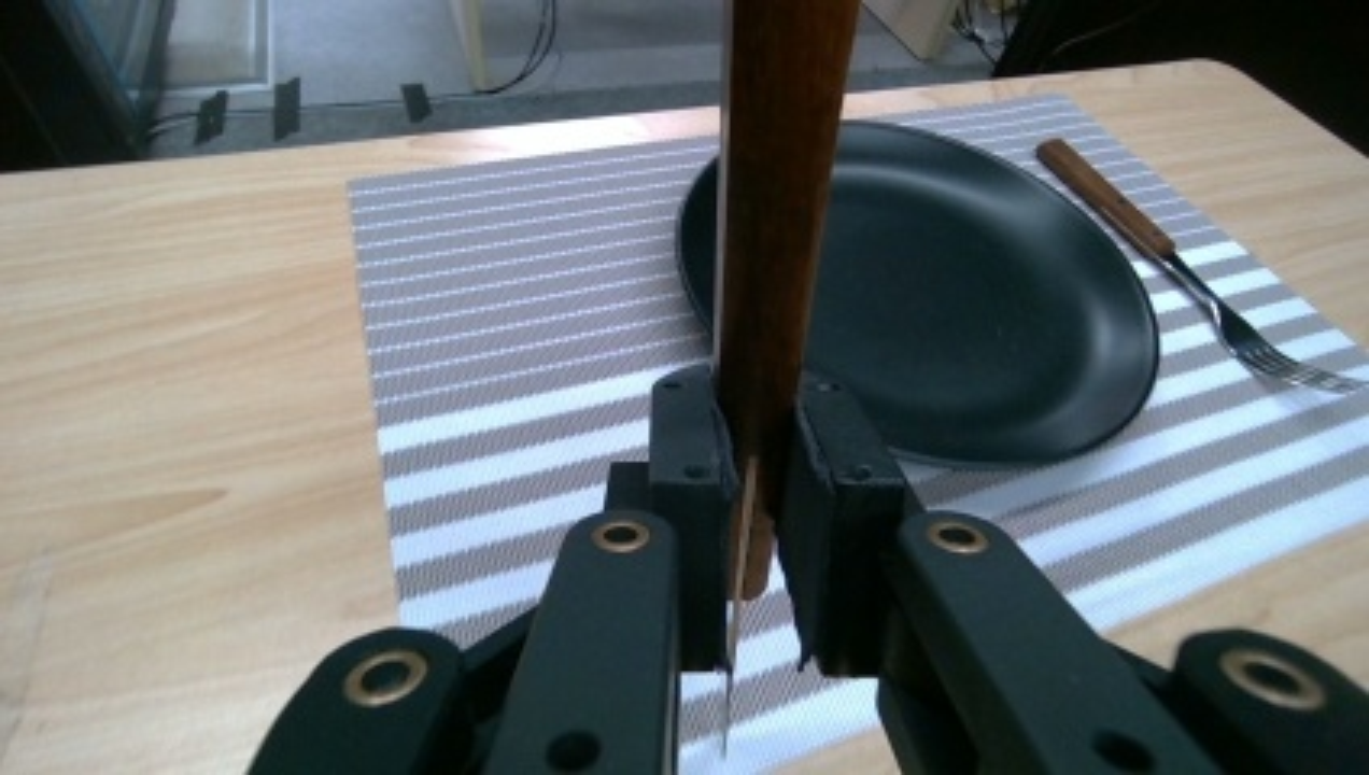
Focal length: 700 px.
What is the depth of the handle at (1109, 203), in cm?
40.5
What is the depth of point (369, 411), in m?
0.261
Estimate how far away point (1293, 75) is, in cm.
108.5
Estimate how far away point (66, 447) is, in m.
0.240
